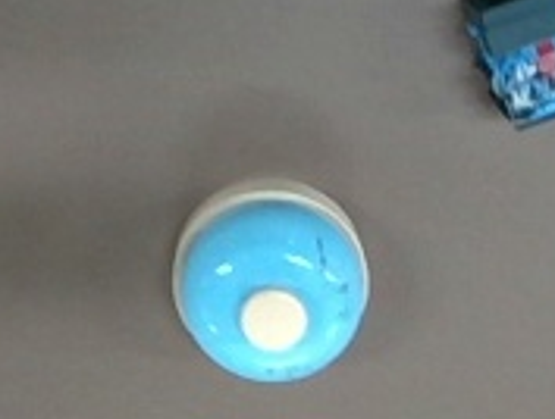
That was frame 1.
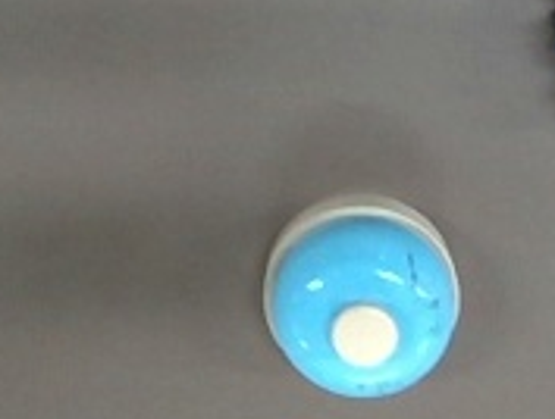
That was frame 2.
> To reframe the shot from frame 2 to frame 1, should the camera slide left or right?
right
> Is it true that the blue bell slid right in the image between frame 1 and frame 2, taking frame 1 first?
yes
